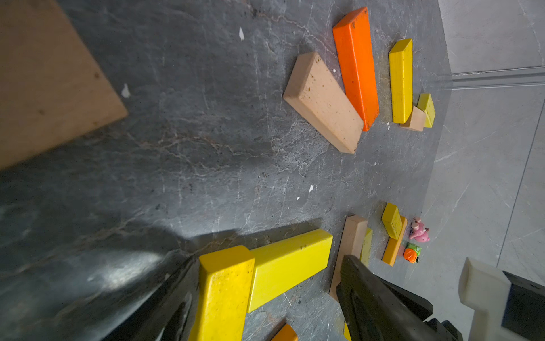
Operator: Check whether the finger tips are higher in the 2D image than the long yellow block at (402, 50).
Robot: No
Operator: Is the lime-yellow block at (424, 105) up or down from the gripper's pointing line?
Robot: Up
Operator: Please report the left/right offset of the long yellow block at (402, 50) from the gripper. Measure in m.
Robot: Right 0.141 metres
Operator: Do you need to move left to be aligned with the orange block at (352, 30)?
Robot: No
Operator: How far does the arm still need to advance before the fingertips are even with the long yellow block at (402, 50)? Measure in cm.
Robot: 17.1 centimetres
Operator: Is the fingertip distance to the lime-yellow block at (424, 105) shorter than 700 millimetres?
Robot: Yes
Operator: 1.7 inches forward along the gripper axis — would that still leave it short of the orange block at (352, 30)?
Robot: Yes
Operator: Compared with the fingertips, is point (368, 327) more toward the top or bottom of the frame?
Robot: Bottom
